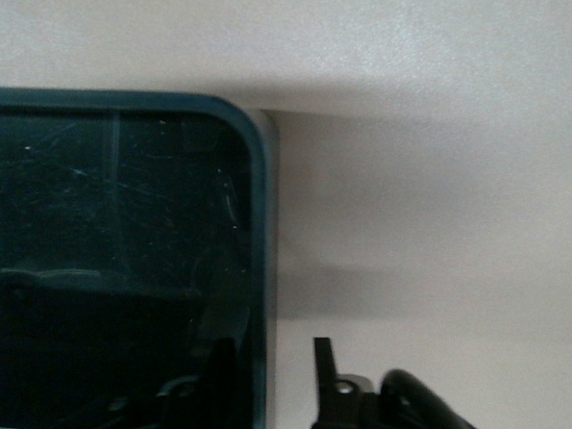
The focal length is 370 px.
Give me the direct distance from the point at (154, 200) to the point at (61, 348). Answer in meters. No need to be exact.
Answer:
0.10 m
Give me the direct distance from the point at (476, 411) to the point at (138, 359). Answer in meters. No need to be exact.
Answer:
0.19 m
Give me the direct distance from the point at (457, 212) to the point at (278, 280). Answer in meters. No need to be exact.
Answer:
0.09 m
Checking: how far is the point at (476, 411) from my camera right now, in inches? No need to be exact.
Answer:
8 in
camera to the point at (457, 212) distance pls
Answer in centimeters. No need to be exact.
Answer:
17 cm
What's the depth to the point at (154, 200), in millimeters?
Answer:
170 mm
